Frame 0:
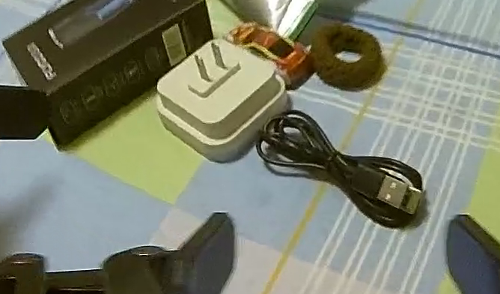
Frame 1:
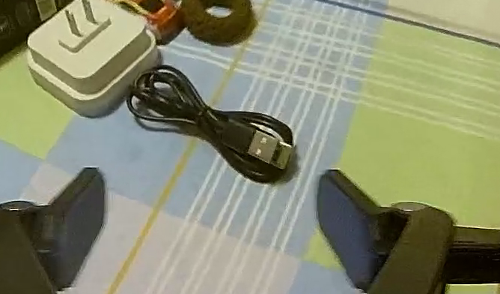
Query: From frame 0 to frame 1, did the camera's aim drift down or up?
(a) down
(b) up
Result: (a) down
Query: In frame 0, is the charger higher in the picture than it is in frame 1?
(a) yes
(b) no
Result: (b) no
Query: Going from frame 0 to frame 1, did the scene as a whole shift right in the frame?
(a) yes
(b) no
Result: (b) no
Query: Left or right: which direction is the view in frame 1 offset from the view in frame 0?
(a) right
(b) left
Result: (a) right
